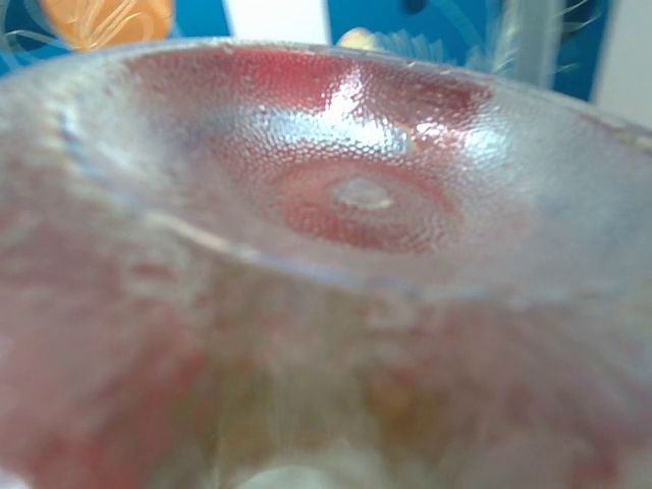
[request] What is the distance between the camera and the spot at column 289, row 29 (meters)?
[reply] Seen from the camera, the spot at column 289, row 29 lies at a depth of 0.524 meters.
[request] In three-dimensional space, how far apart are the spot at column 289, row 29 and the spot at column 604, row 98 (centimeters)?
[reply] The distance separating the spot at column 289, row 29 and the spot at column 604, row 98 is roughly 38.7 centimeters.
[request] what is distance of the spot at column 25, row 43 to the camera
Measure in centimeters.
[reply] The spot at column 25, row 43 sits 46.3 centimeters from the camera.
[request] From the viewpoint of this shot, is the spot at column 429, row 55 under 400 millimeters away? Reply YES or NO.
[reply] NO
